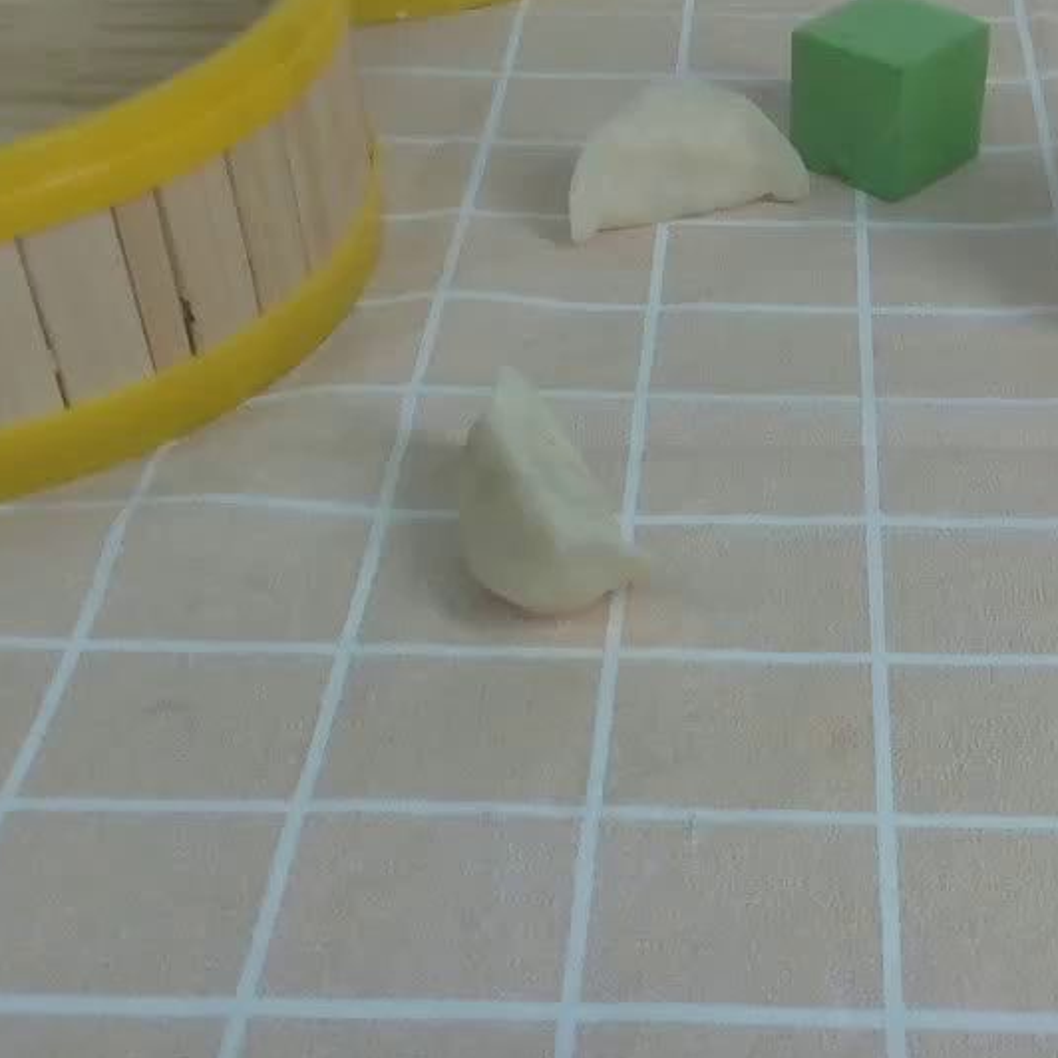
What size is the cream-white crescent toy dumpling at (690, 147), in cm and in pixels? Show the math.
Actual span: about 5.0 cm
Opposite edges: (576, 170), (777, 131)
Span in pixels = sqrt((777 - 576)^2 + (170 - 131)^2) = 205 px
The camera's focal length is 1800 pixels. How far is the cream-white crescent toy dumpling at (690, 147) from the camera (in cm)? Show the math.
Depth = focal length * actual span / span in pixels = 1800 * 5.0 / 205 = 43.9 cm
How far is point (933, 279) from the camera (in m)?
0.42
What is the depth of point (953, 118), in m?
0.45
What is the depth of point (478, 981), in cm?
27.3
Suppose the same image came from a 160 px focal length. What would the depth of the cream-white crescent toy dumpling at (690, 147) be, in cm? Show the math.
Depth = focal length * actual span / span in pixels = 160 * 5.0 / 205 = 3.9 cm
